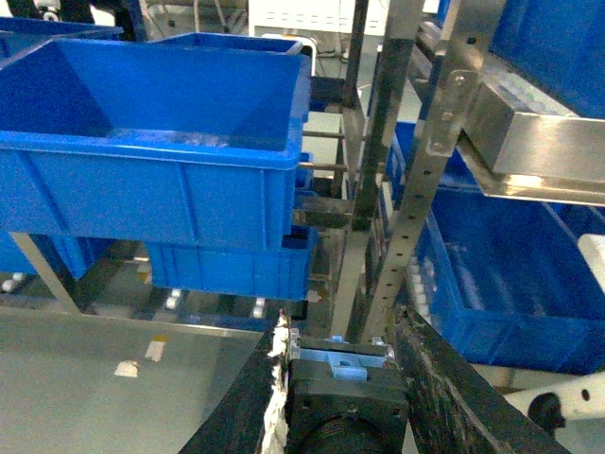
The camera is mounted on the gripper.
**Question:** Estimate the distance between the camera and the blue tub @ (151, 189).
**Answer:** 47.4 centimeters

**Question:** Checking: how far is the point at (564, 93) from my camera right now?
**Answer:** 53.5 centimeters

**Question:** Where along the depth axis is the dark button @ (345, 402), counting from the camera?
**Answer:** 8.0 centimeters

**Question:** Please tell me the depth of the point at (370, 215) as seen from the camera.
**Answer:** 66.7 centimeters

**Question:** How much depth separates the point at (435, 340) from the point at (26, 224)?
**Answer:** 45.5 centimeters

